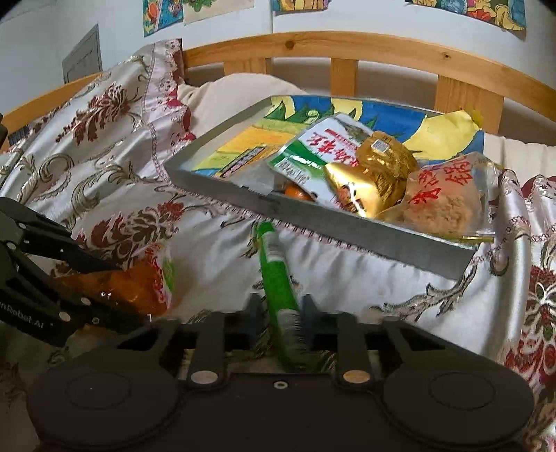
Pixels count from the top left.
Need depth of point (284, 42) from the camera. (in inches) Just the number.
15
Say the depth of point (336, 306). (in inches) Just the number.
6
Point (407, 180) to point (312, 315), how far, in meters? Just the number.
0.15
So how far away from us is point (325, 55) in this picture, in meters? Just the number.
0.37
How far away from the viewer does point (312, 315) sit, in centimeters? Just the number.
11
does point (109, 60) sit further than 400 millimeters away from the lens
yes
